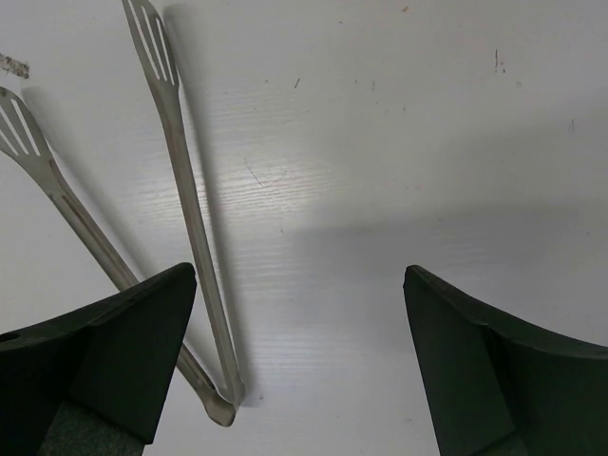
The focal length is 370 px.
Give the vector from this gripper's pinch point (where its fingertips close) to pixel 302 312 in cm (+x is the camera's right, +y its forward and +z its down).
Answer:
(-0.1, 9.5, 3.8)

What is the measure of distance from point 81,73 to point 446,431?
0.293 m

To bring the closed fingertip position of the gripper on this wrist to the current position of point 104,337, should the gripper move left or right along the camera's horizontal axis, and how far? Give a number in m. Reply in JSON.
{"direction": "left", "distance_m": 0.043}

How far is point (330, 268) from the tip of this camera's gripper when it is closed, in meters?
0.092

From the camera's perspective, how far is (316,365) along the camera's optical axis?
0.809 feet

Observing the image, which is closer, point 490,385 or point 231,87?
point 490,385

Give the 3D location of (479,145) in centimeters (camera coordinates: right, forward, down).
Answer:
(9.8, 21.7, -4.7)

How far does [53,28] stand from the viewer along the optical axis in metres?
0.251

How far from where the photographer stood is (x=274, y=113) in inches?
9.21

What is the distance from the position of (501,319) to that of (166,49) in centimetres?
24.6

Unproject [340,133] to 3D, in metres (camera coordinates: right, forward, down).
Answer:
(0.017, 0.229, -0.056)

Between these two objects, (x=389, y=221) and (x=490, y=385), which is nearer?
(x=490, y=385)

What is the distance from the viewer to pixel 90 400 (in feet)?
0.268

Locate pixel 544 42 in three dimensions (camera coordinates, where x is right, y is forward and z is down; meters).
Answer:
(0.130, 0.206, -0.103)

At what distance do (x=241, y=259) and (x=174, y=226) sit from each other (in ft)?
0.170

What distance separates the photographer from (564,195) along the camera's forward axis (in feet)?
0.698

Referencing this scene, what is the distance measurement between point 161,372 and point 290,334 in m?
0.136

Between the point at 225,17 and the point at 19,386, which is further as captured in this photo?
the point at 225,17

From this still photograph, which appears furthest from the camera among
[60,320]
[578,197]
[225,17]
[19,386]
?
[225,17]

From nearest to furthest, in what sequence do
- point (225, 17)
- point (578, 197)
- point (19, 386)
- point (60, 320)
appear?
point (19, 386), point (60, 320), point (578, 197), point (225, 17)

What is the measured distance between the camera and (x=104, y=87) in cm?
25.0

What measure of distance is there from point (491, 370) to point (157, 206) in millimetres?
230

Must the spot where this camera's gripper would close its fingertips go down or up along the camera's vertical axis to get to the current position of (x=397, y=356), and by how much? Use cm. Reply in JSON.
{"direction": "down", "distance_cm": 6.5}

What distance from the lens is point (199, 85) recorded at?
23.9 centimetres

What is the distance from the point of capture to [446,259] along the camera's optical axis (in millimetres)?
226

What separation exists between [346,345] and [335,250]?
6.3cm

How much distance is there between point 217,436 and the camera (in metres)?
0.264
